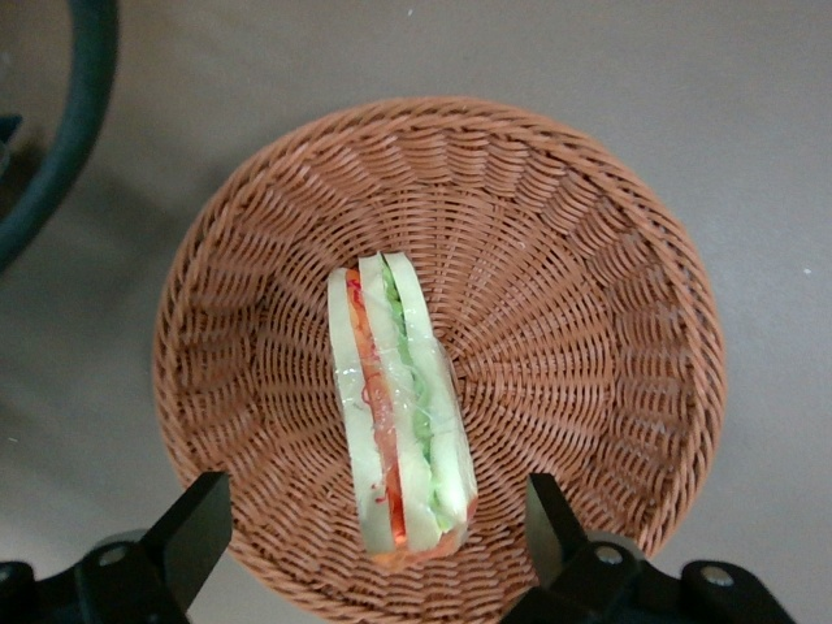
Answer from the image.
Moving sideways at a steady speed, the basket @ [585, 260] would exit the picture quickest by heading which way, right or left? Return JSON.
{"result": "right"}
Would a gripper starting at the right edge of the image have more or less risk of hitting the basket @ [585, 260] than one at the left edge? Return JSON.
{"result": "more"}
